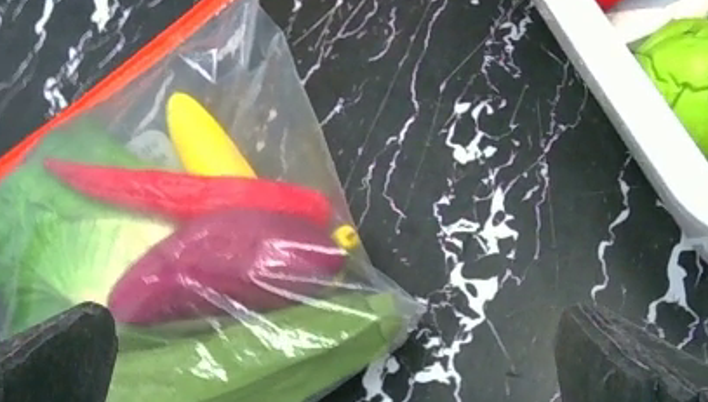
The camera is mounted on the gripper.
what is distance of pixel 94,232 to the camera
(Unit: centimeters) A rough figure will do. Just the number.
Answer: 39
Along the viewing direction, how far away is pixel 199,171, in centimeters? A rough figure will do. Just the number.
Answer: 42
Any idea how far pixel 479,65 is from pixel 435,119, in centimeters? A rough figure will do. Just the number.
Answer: 4
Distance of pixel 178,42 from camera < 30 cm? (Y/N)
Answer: N
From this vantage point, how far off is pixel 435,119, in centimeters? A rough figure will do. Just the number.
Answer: 45
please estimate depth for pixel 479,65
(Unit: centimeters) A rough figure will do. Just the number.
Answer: 46
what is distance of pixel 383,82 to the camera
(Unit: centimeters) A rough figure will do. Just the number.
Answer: 47
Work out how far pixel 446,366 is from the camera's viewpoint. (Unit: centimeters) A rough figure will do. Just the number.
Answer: 40
